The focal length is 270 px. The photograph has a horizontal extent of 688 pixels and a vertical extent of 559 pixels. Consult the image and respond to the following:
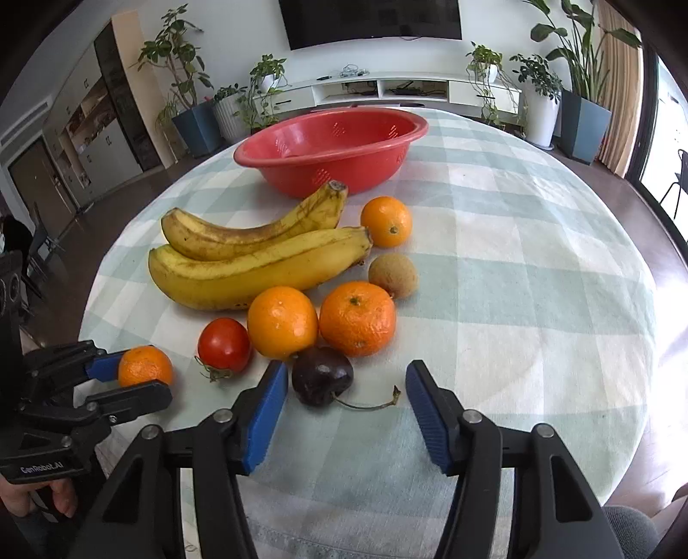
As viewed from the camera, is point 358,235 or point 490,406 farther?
point 358,235

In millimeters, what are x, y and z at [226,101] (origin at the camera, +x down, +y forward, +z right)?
(-1623, 1553, -976)

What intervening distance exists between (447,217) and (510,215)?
61mm

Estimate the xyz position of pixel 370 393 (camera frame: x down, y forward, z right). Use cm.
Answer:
(4.7, 12.4, 1.3)

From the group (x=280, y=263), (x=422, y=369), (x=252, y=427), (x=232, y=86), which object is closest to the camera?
(x=252, y=427)

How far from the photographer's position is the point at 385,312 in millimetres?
124

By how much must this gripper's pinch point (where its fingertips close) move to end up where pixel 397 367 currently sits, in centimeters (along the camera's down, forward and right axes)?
(-0.1, 0.2, 2.6)

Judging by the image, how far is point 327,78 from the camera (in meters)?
1.514

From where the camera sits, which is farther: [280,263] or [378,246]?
[378,246]

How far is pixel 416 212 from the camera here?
20.4 cm

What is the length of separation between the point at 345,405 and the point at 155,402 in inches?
4.16

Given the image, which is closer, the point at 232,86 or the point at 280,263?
the point at 280,263

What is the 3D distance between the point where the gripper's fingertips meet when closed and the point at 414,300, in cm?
5.9

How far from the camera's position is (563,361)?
0.110m

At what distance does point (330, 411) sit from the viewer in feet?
0.396

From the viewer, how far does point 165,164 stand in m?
2.204

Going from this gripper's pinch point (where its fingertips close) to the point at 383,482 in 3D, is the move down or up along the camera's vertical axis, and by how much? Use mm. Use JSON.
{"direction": "down", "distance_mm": 44}

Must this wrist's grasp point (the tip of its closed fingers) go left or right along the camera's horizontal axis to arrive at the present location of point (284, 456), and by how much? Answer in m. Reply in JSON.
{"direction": "left", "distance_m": 0.030}

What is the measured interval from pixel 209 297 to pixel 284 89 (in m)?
2.142

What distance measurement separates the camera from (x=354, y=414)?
11.8cm

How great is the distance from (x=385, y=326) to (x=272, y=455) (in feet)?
0.276

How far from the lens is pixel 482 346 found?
0.129 m

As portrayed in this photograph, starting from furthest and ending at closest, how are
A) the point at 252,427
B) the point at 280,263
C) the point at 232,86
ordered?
the point at 232,86 → the point at 280,263 → the point at 252,427

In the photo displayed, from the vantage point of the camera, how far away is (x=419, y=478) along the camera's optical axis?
9.3cm

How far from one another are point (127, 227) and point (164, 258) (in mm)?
280

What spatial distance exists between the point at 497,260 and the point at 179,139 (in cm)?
319.8

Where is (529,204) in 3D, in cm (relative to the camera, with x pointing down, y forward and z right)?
(-9.0, 19.7, 17.8)
